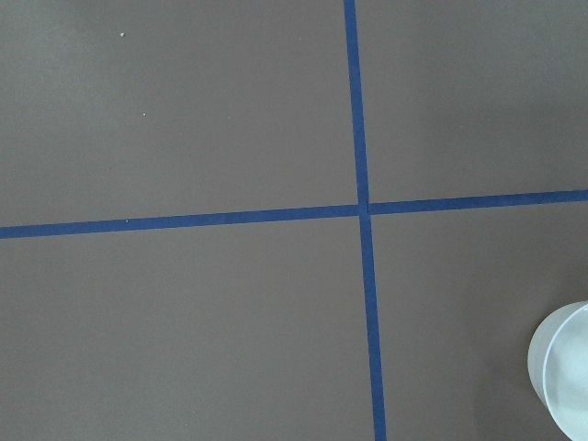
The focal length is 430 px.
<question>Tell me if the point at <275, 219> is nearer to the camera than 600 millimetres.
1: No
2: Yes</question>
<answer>2: Yes</answer>
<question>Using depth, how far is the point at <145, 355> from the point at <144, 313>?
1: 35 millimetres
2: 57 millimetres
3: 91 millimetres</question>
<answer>1: 35 millimetres</answer>
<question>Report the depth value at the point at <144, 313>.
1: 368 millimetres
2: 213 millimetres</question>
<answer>1: 368 millimetres</answer>
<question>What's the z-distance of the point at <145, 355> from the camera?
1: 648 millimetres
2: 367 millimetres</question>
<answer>2: 367 millimetres</answer>
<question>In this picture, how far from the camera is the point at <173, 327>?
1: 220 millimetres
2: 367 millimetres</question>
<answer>2: 367 millimetres</answer>
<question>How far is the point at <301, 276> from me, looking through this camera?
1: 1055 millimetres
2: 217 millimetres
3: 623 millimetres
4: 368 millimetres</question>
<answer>4: 368 millimetres</answer>
